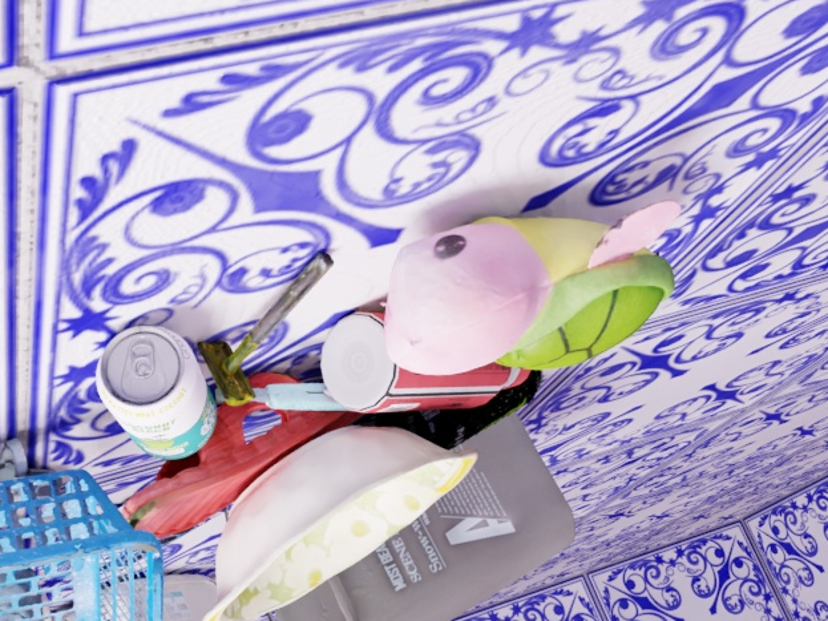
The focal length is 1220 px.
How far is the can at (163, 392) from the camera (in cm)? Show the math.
Edge pixels: (157, 326), (157, 457)
True size parallel to the image plane: about 7.3 cm
Size in the image = 457 - 326 = 131 px
Depth = focal length * true size / size in the image = 1220 * 7.3 / 131 = 68.0 cm
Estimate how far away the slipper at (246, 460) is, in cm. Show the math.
Edge pixels: (160, 538), (349, 412)
True size parallel to the image plane: about 15.1 cm
Size in the image = sqrt((349 - 160)^2 + (538 - 412)^2) = 227 px
Depth = focal length * true size / size in the image = 1220 * 15.1 / 227 = 81.2 cm
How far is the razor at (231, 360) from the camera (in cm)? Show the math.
Edge pixels: (202, 357), (333, 260)
True size parallel to the image plane: about 9.1 cm
Size in the image = sqrt((333 - 202)^2 + (357 - 260)^2) = 163 px
Depth = focal length * true size / size in the image = 1220 * 9.1 / 163 = 68.1 cm
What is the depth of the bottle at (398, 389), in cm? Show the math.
Edge pixels: (338, 321), (511, 387)
True size parallel to the image plane: about 12.2 cm
Size in the image = sqrt((511 - 338)^2 + (387 - 321)^2) = 185 px
Depth = focal length * true size / size in the image = 1220 * 12.2 / 185 = 80.5 cm
